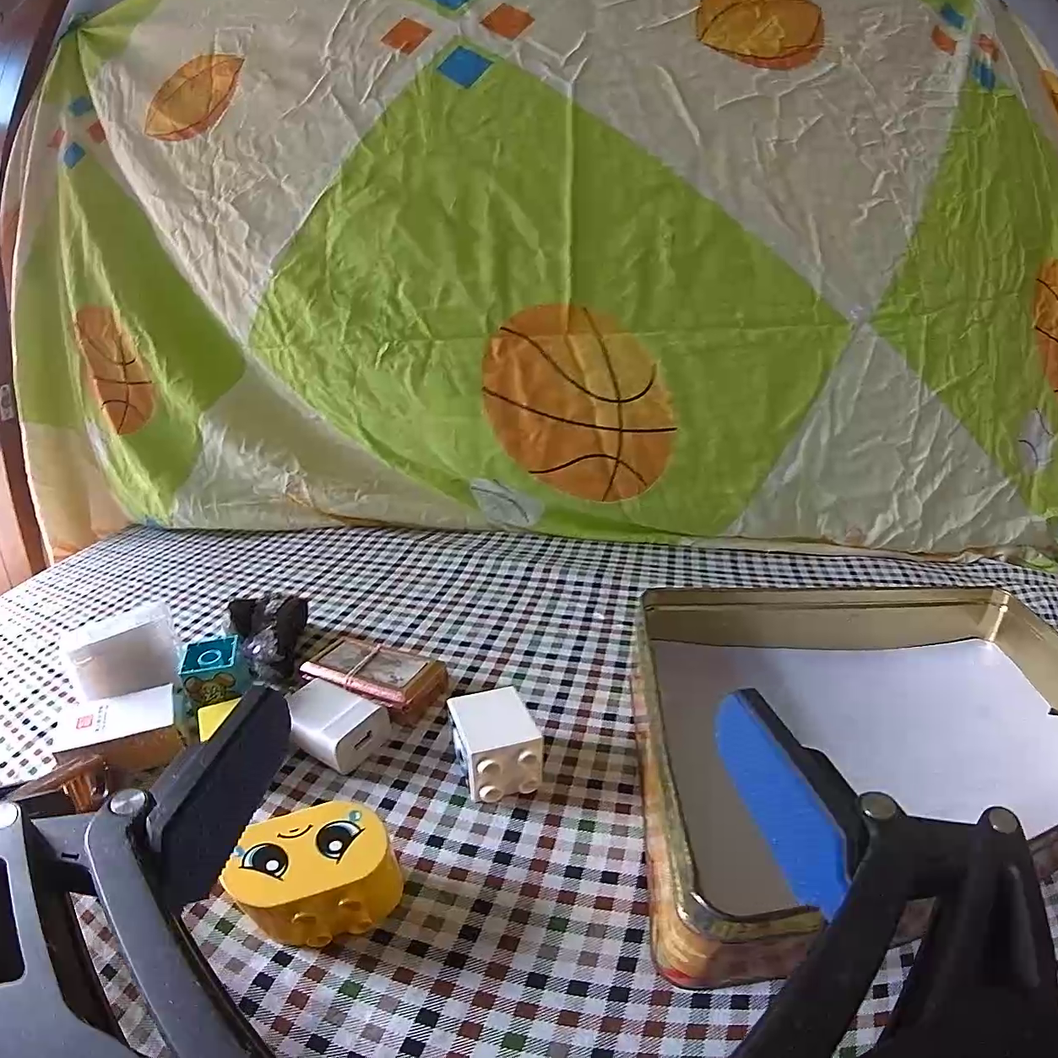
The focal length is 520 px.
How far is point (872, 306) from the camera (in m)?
0.315
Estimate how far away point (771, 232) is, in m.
0.315
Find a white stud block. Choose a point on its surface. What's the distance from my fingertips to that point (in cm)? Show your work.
Where the fingertips would meet: pixel (504, 684), depth ≈ 12.9 cm
White stud block: pixel (499, 741), depth ≈ 19.9 cm
Ahead = object depth - fingertip depth = 19.9 - 12.9 = 7.0 cm
Right of the fingertips ≈ -0.1 cm
Down from the fingertips ≈ 4.4 cm
Straight-line distance = √(ahead² + right² + down²) = √(7.0² + (-0.1)² + 4.4²) = 8.3 cm
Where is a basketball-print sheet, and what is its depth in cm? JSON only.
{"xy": [495, 255], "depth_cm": 36.1}
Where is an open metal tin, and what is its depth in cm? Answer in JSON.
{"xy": [671, 805], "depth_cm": 13.9}
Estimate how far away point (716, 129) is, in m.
0.290
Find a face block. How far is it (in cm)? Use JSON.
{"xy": [312, 868], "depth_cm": 13.7}
